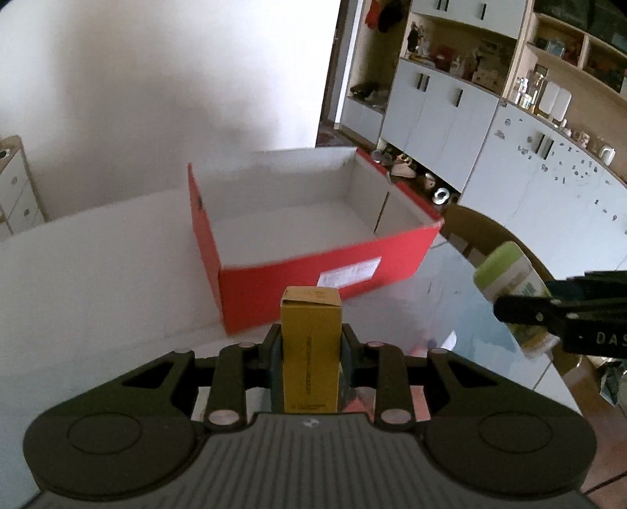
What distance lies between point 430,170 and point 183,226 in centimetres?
213.2

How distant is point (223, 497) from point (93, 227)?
49.3cm

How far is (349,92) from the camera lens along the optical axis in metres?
2.580

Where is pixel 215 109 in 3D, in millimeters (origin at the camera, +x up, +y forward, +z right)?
(565, 954, -354)

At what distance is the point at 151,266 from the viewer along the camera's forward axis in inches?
13.78

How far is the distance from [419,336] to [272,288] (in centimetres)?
19.4

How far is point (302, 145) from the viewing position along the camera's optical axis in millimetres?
1273

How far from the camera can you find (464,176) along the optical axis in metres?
1.792

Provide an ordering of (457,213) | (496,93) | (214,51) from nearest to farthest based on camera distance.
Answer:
(457,213)
(214,51)
(496,93)

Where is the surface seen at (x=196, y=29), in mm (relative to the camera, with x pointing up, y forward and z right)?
(773, 700, -380)

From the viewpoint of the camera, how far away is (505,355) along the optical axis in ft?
1.057

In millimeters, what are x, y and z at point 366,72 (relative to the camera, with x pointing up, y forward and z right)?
(1881, 2465, 566)

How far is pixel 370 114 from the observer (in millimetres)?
2411

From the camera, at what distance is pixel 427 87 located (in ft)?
5.872

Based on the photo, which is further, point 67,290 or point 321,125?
point 321,125

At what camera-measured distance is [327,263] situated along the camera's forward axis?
0.276 m

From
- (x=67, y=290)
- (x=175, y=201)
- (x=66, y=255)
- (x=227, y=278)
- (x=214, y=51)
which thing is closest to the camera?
(x=227, y=278)

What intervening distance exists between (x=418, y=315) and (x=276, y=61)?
1040mm

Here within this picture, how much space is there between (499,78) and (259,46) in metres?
1.607

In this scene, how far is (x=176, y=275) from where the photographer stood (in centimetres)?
34.7

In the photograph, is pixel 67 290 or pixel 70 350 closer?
pixel 70 350

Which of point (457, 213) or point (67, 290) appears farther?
point (457, 213)

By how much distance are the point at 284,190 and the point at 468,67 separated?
2228 mm
